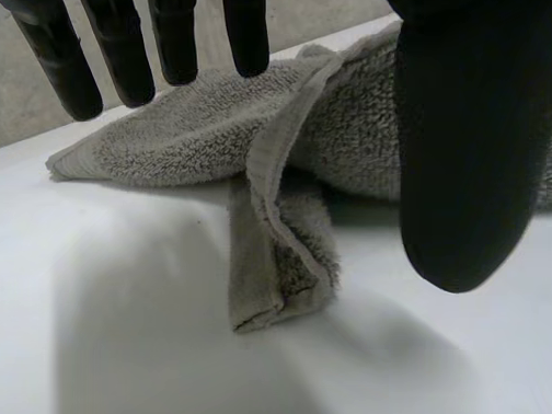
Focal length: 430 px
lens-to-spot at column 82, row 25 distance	55.1 cm.
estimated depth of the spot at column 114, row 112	58.1 cm.
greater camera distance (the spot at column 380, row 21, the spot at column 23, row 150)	The spot at column 380, row 21.
